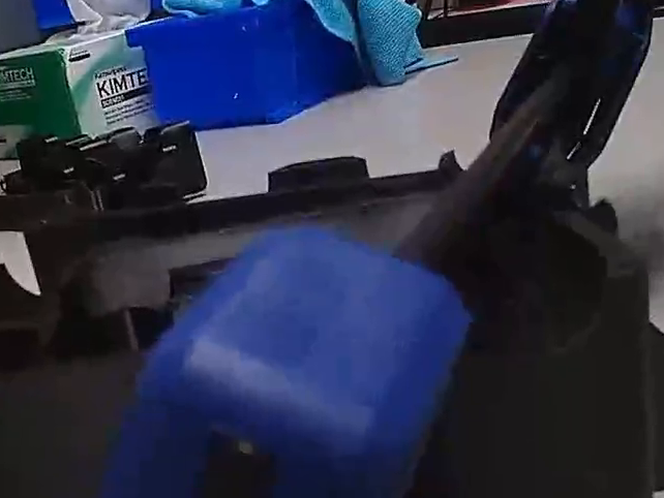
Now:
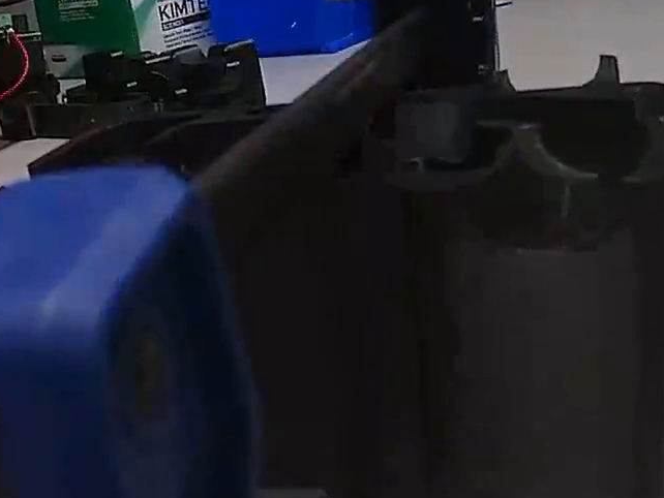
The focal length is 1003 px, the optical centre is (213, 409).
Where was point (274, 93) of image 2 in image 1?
[216, 179]
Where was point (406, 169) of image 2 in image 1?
moved
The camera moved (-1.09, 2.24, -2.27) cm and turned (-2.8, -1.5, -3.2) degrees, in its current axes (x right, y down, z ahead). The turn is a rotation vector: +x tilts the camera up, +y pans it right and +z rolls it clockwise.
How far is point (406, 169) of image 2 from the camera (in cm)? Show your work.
Same point in image 1: it moved, so can't triangulate
Estimated depth ≈ 15.3 cm
